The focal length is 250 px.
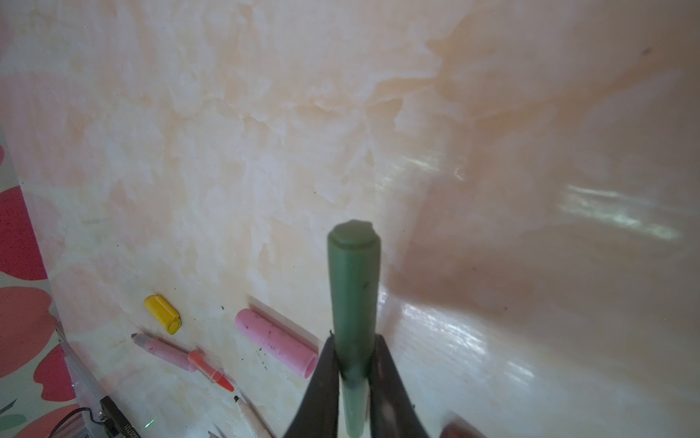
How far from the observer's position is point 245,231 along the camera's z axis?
14.8 cm

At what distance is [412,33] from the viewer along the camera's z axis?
0.082 metres

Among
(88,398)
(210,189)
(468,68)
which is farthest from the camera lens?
(88,398)

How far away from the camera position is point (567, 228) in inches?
2.95

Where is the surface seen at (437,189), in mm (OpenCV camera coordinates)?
(31, -6, 90)

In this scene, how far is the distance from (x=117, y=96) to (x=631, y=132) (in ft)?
0.928

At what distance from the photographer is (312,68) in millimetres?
102

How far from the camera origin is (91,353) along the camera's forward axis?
41.0 centimetres

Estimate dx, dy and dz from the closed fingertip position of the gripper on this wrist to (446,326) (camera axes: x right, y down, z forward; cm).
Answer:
(3.9, -0.5, 0.7)

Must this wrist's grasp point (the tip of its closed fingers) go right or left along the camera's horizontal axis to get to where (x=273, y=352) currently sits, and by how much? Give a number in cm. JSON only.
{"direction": "left", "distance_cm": 4.6}

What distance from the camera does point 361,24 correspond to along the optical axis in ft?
0.293

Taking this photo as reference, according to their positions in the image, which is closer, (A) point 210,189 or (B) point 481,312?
(B) point 481,312

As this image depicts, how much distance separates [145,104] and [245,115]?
0.324 feet

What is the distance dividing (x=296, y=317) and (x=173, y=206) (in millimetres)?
122

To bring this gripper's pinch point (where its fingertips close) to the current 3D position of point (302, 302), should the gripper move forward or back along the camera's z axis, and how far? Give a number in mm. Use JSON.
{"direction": "forward", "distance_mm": 44}

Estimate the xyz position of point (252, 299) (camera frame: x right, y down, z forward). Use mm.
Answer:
(-67, 56, 161)

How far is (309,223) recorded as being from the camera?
0.123 meters

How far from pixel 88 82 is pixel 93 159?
0.068m

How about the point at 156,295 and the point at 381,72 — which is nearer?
the point at 381,72

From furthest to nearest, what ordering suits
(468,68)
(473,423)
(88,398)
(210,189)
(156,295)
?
(88,398) > (156,295) > (210,189) > (473,423) > (468,68)

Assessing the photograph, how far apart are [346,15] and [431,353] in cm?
13.3

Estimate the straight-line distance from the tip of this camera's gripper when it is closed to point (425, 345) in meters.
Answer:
0.036

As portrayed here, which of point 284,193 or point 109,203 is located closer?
point 284,193

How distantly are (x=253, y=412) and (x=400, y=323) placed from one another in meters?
0.169

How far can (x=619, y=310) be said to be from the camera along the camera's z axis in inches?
2.90

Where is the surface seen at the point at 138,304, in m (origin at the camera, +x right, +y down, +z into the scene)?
(-0.230, 0.096, 0.260)

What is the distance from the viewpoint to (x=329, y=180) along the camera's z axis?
11.1 cm
